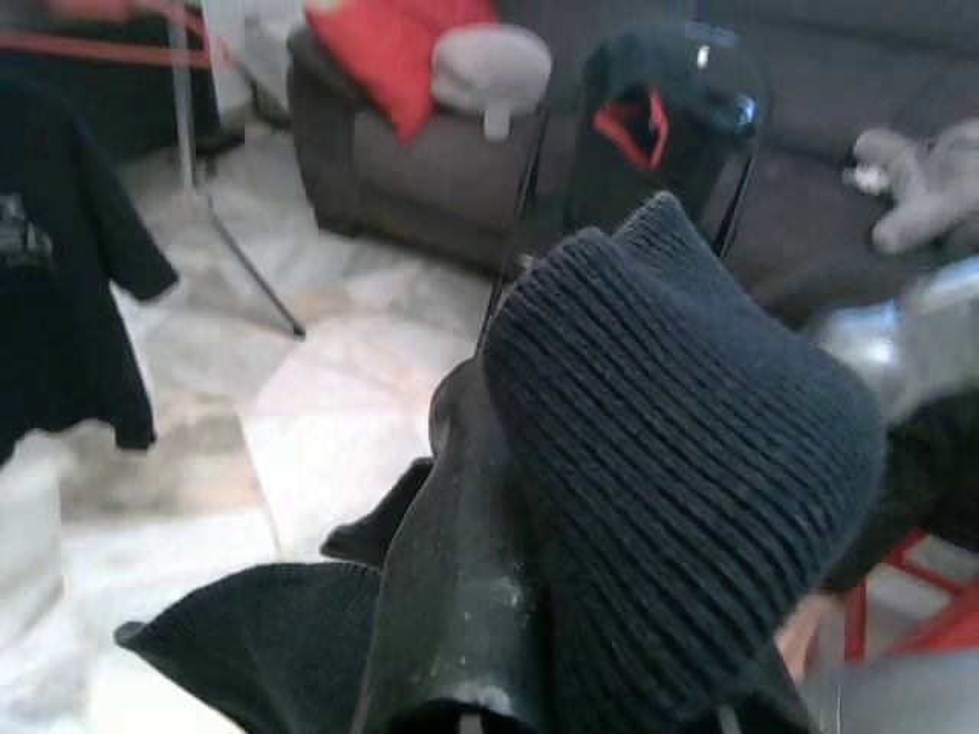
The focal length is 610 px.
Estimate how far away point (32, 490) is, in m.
0.982
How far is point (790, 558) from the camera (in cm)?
6.6
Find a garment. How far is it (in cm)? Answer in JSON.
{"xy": [72, 233], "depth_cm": 74.1}
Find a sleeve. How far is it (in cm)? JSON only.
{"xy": [133, 263], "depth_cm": 79.2}
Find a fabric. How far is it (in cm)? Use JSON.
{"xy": [698, 454], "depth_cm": 6.7}
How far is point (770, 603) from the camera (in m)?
0.065
